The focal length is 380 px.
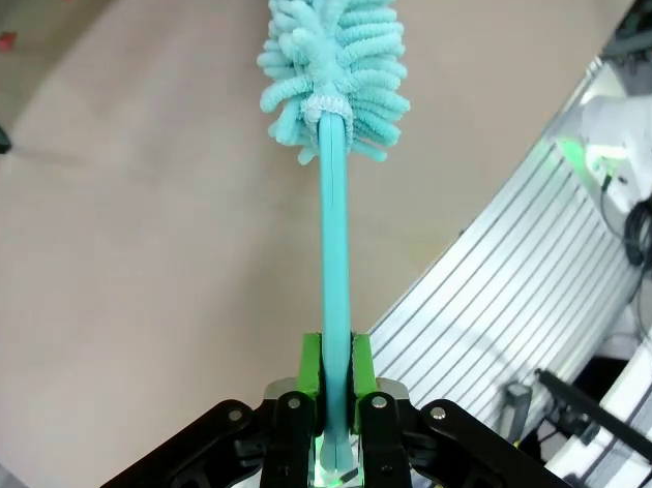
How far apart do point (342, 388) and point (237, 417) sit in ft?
0.139

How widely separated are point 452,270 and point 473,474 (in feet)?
1.545

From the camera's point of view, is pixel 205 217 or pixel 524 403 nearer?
pixel 205 217

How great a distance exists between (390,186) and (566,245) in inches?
16.62

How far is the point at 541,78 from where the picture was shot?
1.160ft

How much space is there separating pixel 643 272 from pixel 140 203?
0.910 m

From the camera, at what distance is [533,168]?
1.733 ft

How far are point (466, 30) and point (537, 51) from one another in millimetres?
101

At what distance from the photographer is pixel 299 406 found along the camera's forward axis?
0.101 metres

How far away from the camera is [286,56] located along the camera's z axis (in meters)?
0.137

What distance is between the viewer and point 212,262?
32.5 centimetres

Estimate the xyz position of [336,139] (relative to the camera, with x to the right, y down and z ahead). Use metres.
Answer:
(0.004, -0.038, 0.132)

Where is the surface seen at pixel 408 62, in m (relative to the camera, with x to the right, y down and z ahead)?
(0.078, -0.175, 0.327)

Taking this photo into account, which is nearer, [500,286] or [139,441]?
[139,441]

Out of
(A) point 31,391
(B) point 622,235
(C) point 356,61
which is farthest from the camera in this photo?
(B) point 622,235

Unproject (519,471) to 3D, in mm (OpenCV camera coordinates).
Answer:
(49, 58, 74)

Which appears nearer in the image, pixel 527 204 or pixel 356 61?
pixel 356 61

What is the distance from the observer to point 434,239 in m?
0.357

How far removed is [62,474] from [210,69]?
1.661 ft

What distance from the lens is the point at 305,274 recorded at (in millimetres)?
342

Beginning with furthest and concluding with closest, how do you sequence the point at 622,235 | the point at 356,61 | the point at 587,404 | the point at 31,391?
the point at 622,235 → the point at 587,404 → the point at 31,391 → the point at 356,61

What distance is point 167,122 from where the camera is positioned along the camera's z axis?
29.9 cm

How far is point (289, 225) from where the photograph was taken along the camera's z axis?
0.332m
